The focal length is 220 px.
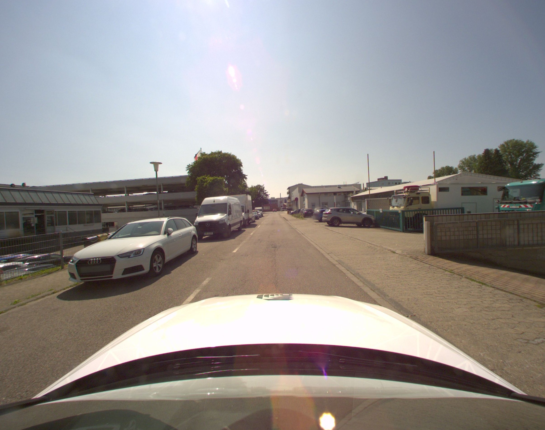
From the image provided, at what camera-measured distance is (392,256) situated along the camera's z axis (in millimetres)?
6812

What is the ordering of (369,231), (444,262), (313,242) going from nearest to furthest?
1. (444,262)
2. (313,242)
3. (369,231)

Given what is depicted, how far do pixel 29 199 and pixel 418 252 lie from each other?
131 ft

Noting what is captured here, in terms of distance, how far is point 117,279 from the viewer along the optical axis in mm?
4658

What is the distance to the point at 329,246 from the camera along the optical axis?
30.3 feet

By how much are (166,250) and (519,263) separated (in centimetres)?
1052

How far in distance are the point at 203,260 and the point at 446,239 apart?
788cm

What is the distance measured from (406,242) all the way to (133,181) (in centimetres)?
4667

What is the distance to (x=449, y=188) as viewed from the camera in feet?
50.4

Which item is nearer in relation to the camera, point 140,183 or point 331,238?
point 331,238

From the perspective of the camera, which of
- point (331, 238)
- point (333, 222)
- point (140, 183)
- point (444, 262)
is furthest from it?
point (140, 183)

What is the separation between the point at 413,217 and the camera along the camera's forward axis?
1513cm

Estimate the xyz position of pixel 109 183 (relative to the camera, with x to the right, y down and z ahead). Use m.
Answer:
(-32.31, -6.21, 43.20)

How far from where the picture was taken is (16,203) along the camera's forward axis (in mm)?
25316

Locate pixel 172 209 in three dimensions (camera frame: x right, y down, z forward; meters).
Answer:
(-19.92, -1.15, 43.28)

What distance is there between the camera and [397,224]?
1581cm

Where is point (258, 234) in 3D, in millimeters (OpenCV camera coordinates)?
(-966, 1289, 15099)

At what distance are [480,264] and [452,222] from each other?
4.36 ft

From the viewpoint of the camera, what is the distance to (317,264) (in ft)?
21.3

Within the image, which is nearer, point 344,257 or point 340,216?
point 344,257

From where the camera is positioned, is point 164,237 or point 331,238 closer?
point 164,237

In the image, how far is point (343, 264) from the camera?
248 inches

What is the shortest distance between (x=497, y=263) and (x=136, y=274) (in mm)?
10157
